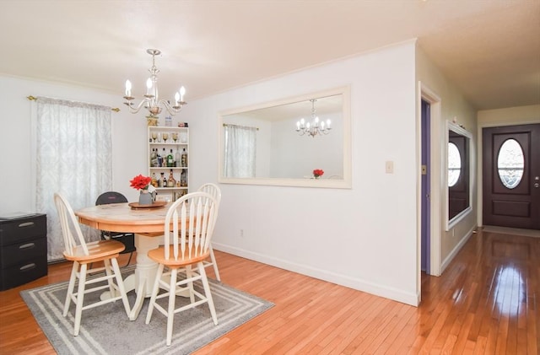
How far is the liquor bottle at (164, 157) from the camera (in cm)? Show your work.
Edges: (163, 147), (163, 167)
Actual size ≈ 31.4 cm
Apparent size = 167 − 147 = 20 px
Focal length ≈ 290 px
Depth = focal length × actual size / apparent size = 290 × 31.4 / 20 = 455.3 cm
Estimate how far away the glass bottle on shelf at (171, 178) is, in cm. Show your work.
Edges: (170, 169), (172, 187)
Actual size ≈ 29.4 cm
Apparent size = √((172 − 170)² + (187 − 169)²) = 18 px
Depth = focal length × actual size / apparent size = 290 × 29.4 / 18 = 473.7 cm
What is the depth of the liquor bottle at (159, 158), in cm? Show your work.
Edges: (157, 148), (159, 167)
Actual size ≈ 29.8 cm
Apparent size = √((159 − 157)² + (167 − 148)²) = 19 px
Depth = focal length × actual size / apparent size = 290 × 29.8 / 19 = 454.8 cm
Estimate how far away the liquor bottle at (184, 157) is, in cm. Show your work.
Edges: (184, 147), (184, 167)
Actual size ≈ 31.9 cm
Apparent size = 167 − 147 = 20 px
Depth = focal length × actual size / apparent size = 290 × 31.9 / 20 = 462.6 cm
